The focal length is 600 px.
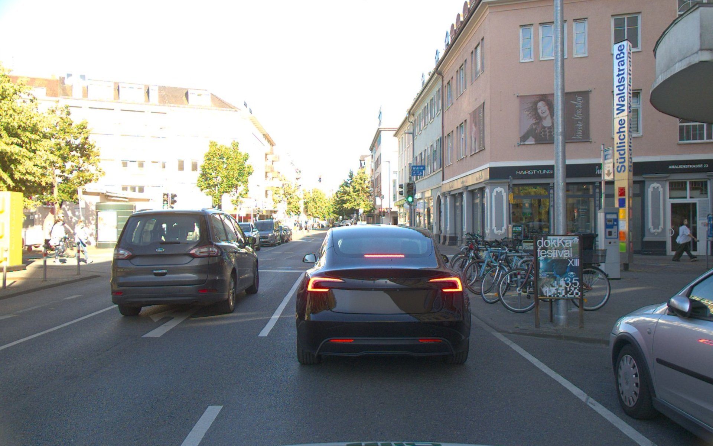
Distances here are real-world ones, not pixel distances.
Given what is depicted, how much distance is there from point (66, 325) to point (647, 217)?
913 inches

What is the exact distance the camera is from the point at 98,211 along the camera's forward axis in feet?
119

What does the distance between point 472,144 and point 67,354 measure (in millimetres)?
26081

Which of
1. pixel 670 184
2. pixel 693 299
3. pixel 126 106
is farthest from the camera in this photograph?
pixel 126 106

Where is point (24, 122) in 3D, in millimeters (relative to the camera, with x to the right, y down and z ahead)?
(-11611, -3158, 20623)

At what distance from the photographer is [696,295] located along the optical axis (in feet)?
13.5

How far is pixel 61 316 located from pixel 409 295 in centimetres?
733

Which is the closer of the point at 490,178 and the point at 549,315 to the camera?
the point at 549,315

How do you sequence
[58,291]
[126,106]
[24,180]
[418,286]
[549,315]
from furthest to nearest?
[126,106]
[24,180]
[58,291]
[549,315]
[418,286]

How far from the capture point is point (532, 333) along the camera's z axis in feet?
26.9

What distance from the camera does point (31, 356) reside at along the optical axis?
6977 mm

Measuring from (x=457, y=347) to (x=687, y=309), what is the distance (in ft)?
7.50

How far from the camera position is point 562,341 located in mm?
7677

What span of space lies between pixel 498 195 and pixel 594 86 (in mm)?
6024

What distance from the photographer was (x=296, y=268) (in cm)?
1956

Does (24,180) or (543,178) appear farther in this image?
(543,178)

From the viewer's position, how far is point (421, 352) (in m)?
5.64

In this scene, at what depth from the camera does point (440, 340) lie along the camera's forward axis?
5.69 m

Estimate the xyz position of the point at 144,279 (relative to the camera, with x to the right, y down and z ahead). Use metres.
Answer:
(-3.25, 0.85, 8.96)

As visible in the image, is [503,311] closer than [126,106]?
Yes

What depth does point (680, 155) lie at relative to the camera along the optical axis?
81.5ft

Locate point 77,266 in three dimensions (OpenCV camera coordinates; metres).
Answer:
(-10.65, 1.67, 22.43)

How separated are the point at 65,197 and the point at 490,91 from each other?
2339cm
